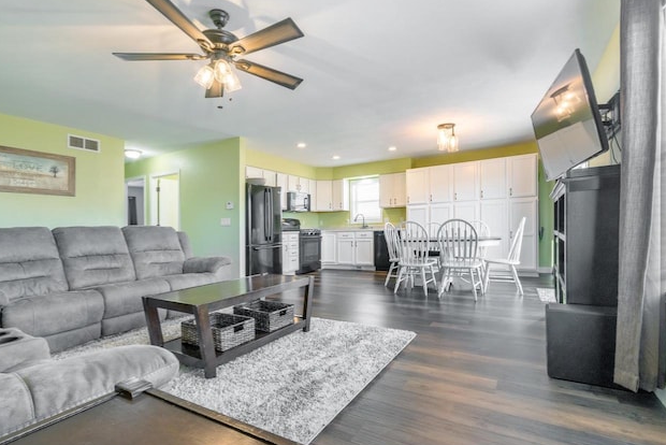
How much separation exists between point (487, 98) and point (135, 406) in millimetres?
4267

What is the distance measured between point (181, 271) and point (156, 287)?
718 millimetres

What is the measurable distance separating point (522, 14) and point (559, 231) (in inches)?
74.4

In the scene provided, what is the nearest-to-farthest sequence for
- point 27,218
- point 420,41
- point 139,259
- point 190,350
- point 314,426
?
1. point 314,426
2. point 190,350
3. point 420,41
4. point 139,259
5. point 27,218

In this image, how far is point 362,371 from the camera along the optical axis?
1930 mm

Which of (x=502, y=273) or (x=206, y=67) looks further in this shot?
(x=502, y=273)

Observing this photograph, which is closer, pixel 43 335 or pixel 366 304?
pixel 43 335

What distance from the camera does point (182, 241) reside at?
394 cm

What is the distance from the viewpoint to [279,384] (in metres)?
1.78

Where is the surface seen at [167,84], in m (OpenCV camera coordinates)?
(-1.76, -1.46, 3.33)

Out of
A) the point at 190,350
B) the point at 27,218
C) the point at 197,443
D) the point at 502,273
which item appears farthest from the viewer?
the point at 502,273

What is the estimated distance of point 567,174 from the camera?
204 centimetres

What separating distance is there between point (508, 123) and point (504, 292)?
250 centimetres

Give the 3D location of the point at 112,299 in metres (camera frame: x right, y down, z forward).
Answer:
(-1.83, 0.64, 2.59)

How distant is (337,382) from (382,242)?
16.4ft

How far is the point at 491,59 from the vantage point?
287 cm

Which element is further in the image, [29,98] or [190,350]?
[29,98]

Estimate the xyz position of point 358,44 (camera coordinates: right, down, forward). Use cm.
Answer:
(21, -148, 261)

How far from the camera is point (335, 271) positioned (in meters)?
6.82

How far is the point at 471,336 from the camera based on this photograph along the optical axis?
2.55 m

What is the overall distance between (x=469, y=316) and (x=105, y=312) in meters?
3.28

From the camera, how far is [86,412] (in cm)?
72

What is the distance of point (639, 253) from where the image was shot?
1563 mm
